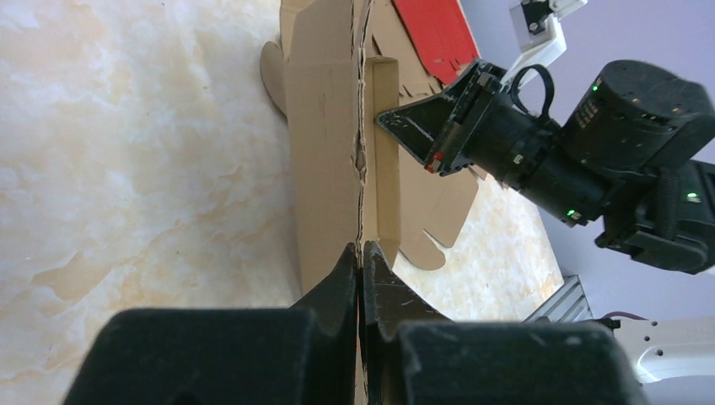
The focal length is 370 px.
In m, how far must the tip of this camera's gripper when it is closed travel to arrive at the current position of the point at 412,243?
0.35

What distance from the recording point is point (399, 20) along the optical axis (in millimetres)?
619

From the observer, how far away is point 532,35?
274 millimetres

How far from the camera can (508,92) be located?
29.8cm

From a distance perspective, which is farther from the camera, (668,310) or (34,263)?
(668,310)

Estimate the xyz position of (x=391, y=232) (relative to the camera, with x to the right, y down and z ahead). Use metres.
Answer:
(0.029, 0.030, 0.370)

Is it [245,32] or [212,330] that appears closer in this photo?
[212,330]

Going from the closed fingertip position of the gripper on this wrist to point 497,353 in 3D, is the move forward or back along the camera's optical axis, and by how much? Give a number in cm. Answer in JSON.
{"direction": "back", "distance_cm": 11.8}

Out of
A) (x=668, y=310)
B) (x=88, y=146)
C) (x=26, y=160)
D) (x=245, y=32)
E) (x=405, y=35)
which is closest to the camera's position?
(x=26, y=160)

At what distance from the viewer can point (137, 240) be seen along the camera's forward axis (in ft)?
0.93

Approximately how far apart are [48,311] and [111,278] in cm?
3.9

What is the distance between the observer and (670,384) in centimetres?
69.6

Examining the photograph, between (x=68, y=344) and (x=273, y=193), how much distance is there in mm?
199

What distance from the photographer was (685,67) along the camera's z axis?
24.44 inches

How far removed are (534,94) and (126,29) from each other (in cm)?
76.2

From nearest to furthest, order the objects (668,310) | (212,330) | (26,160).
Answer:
1. (212,330)
2. (26,160)
3. (668,310)

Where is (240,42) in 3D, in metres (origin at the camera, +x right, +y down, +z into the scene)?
(-0.136, -0.177, 0.400)

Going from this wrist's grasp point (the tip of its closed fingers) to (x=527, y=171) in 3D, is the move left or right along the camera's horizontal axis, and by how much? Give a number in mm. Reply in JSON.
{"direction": "right", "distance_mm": 128}

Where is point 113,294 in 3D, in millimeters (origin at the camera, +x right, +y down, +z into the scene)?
(-183, 67, 264)

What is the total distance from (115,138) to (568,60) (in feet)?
2.64

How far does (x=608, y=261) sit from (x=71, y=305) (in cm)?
88.3

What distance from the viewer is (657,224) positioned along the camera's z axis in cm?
24.9

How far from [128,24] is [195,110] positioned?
9.2 centimetres

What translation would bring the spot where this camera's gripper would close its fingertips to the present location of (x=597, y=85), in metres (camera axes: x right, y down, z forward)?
(0.144, -0.091, 0.073)

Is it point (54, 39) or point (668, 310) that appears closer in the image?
point (54, 39)

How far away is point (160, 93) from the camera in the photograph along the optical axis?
32.7 cm

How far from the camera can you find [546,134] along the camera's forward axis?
0.28 meters
